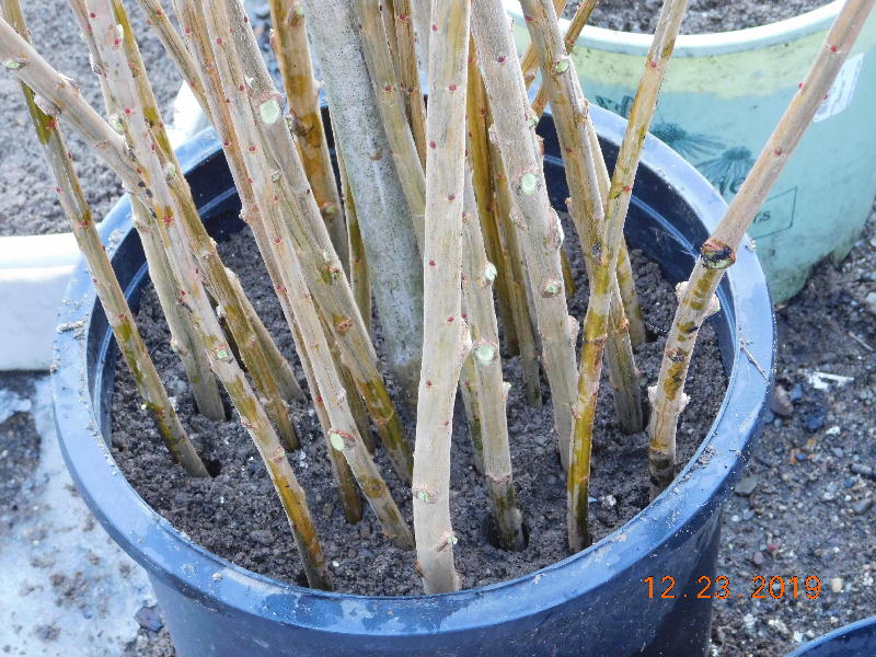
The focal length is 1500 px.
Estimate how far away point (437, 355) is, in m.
0.484
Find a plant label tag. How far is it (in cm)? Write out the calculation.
Location: (841, 89)
Edge pixels: (817, 122), (862, 53)
Span in the image = sqrt((862 - 817)^2 + (122 - 53)^2) = 82 px
True span ≈ 4.3 cm
Depth = focal length * true span / span in the image = 1500 * 4.3 / 82 = 78.7 cm
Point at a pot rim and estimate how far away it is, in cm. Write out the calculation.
Location: (446, 606)
Edge pixels: (95, 513), (763, 403)
Span in the image = sqrt((763 - 95)^2 + (513 - 403)^2) = 677 px
True span ≈ 25.3 cm
Depth = focal length * true span / span in the image = 1500 * 25.3 / 677 = 56.1 cm
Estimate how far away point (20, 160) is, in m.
0.992
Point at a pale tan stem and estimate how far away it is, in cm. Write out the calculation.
Location: (488, 375)
Edge pixels: (465, 174), (508, 549)
Span in the image = sqrt((508 - 465)^2 + (549 - 174)^2) = 377 px
True span ≈ 13.9 cm
Depth = focal length * true span / span in the image = 1500 * 13.9 / 377 = 55.3 cm
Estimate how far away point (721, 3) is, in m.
0.881
